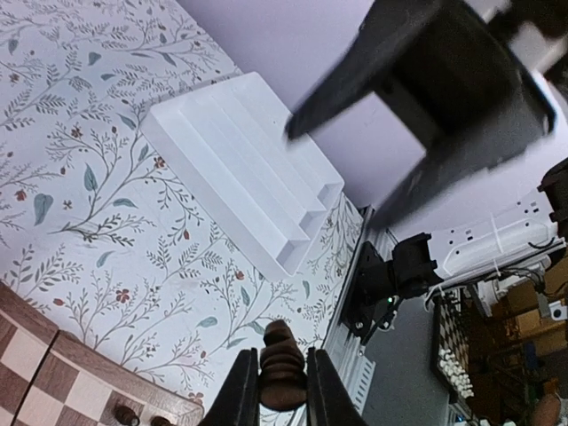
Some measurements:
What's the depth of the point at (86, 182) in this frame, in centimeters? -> 26 cm.
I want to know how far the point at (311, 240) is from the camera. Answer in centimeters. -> 41 cm.
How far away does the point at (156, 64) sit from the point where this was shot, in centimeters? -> 40 cm.
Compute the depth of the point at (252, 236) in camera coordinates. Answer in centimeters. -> 35 cm.
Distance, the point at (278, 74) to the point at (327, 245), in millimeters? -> 355 mm.
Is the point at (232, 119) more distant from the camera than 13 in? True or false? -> True.
